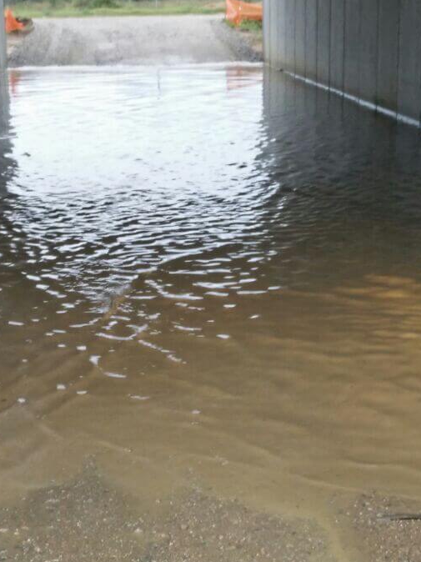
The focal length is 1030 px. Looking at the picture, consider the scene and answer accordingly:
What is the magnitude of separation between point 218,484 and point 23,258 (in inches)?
162

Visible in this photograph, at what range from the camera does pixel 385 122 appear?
1629cm

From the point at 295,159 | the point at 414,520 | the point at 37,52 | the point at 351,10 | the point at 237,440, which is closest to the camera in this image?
the point at 414,520

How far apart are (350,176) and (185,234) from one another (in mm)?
3423

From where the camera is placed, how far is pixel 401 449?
4687mm

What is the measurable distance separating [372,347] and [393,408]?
0.89 metres

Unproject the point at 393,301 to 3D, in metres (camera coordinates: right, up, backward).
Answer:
(1.21, -0.14, -6.85)

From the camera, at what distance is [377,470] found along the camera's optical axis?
14.7 ft

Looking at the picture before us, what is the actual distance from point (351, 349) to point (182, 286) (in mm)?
1684

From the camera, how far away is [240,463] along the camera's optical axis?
180 inches

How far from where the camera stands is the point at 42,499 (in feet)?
13.9

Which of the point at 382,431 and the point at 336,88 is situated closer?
the point at 382,431

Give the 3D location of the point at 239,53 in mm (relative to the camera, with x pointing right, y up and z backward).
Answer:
(892, 7014, -31853)

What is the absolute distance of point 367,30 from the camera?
18419 millimetres

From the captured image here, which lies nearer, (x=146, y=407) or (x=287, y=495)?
(x=287, y=495)

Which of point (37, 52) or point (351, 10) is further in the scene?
point (37, 52)

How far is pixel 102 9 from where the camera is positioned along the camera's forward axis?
2058 inches

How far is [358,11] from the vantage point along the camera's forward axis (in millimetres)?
18903

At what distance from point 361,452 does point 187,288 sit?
109 inches

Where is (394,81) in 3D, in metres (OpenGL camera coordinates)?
(2.98, 3.23, -16.81)

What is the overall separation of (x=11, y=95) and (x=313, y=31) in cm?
671

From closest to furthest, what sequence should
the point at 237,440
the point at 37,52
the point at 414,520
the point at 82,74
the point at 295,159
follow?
the point at 414,520 → the point at 237,440 → the point at 295,159 → the point at 82,74 → the point at 37,52

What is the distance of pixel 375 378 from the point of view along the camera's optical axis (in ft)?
18.1
